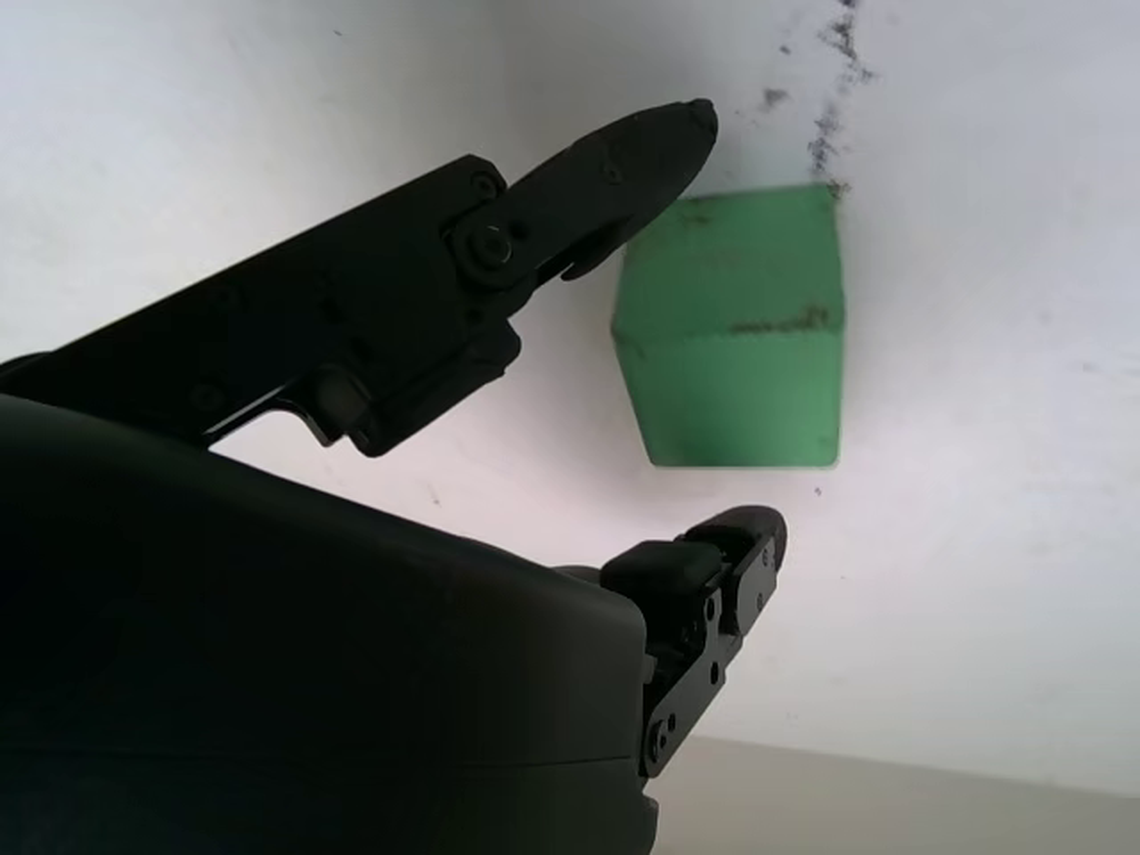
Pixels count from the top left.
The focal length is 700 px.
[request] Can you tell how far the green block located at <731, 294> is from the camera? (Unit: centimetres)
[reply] Roughly 15.2 cm.
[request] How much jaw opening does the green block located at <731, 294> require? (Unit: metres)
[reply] Roughly 0.048 m.
